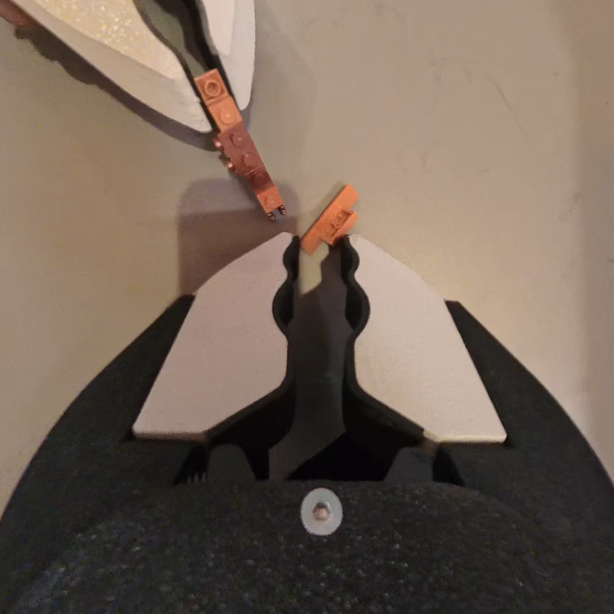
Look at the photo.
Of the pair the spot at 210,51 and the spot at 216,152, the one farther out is the spot at 216,152.
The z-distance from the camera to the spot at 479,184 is 5.6 inches.
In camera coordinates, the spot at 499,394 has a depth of 2.8 inches.
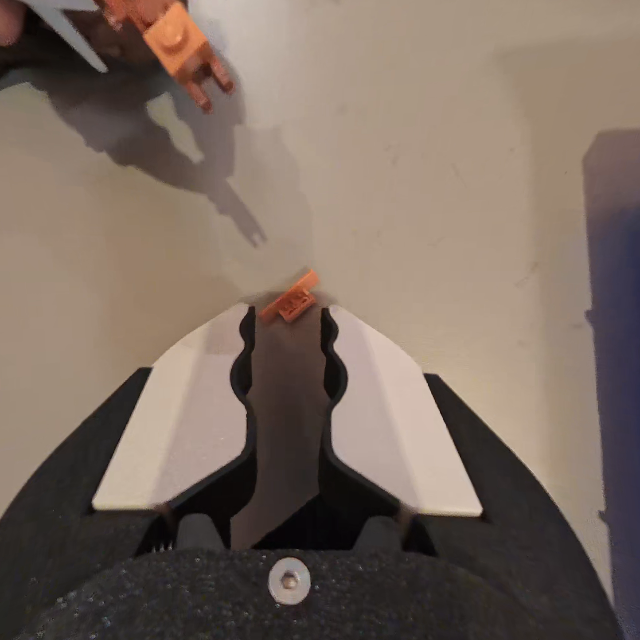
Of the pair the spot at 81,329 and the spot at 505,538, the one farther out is the spot at 81,329.
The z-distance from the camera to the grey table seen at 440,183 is 6.7 inches.
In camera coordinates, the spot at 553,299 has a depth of 6.2 inches.
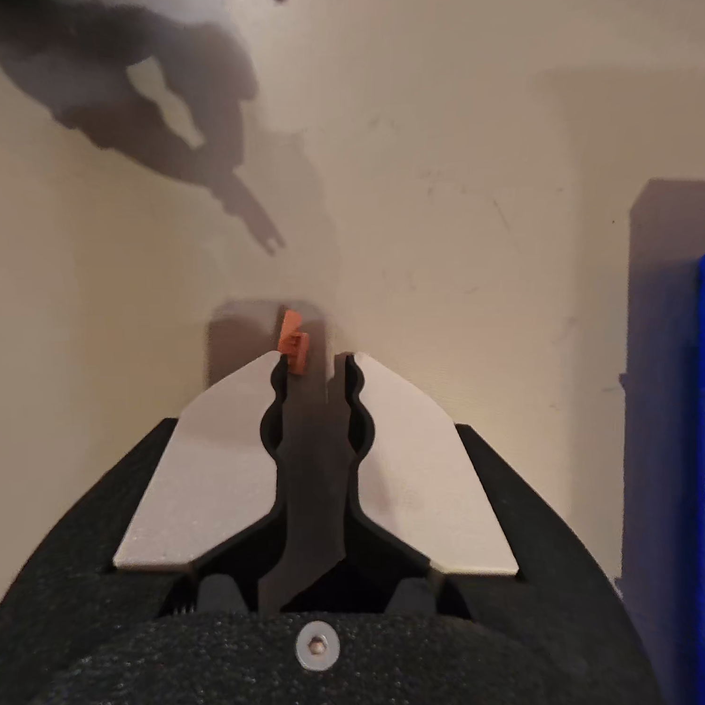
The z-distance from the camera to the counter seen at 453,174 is 6.6 inches.
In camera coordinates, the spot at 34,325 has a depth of 5.9 inches.
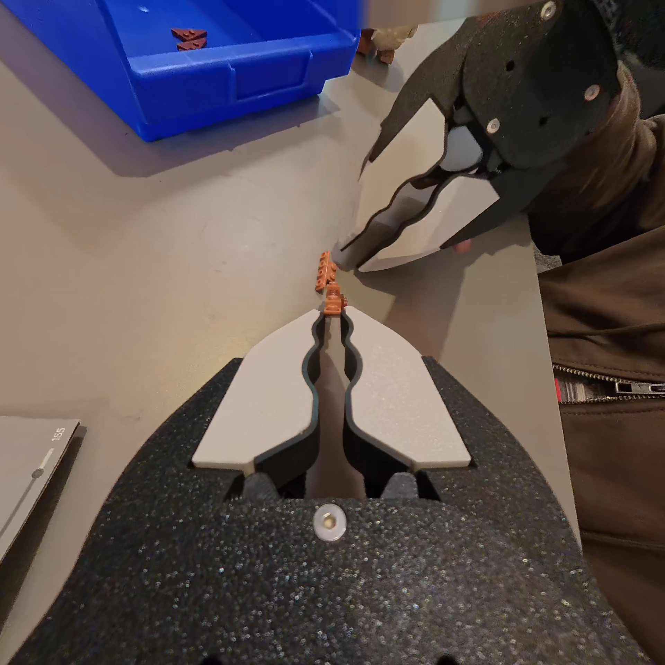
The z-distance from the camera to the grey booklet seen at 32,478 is 4.0 inches.
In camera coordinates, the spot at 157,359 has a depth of 5.6 inches.
